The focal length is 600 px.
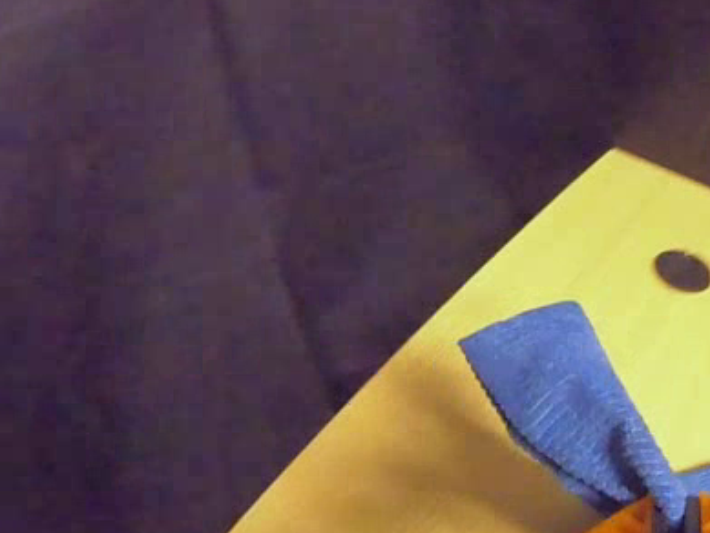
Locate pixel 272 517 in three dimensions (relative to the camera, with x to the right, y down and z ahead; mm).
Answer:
(-79, 194, 393)

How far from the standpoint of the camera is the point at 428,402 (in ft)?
1.36

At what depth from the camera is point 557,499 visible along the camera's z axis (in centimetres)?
34.0

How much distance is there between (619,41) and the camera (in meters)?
0.41

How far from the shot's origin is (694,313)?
0.39 m

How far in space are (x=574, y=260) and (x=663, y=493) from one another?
35.8 centimetres

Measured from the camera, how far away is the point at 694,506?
0.11 metres

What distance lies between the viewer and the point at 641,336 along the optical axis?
0.39 meters

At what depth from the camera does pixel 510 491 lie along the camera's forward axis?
0.35m

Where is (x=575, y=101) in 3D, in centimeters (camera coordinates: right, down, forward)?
(18.6, -17.1, 48.0)

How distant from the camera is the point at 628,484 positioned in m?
0.13

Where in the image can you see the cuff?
(570,400)

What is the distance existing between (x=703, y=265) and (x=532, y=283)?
149mm
